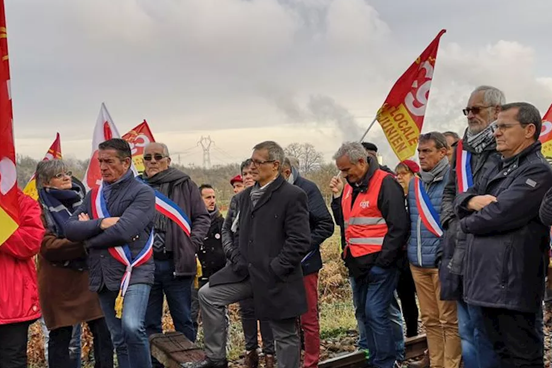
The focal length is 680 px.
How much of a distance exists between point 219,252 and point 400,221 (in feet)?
8.54

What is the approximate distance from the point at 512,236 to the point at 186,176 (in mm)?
3838

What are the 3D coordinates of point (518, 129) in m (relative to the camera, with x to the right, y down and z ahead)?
(1.67, -0.37, 4.61)

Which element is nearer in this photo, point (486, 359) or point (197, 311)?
point (486, 359)

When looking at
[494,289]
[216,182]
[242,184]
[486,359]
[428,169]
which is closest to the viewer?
[494,289]

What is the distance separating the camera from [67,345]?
6.61m

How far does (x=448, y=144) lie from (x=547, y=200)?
317 cm

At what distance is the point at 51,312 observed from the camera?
6462 mm

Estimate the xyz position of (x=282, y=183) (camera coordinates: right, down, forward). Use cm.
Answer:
(6, 0, 610)

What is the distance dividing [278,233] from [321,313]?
5701 millimetres

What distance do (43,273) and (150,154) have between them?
1.61 meters

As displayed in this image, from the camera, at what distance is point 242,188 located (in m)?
8.48

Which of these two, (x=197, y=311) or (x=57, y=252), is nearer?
(x=57, y=252)

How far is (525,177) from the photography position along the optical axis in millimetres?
4572

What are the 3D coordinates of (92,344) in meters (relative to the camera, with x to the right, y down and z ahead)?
(-2.48, 2.17, 9.29)

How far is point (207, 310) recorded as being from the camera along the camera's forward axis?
6.17 m

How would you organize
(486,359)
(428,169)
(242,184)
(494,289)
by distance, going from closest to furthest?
(494,289), (486,359), (428,169), (242,184)

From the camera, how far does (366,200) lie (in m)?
6.69

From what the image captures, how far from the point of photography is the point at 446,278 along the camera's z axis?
18.3 ft

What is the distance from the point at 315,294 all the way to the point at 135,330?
80.8 inches

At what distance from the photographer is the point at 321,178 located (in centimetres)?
3592

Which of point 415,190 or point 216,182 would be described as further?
point 216,182

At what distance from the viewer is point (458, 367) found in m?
6.17
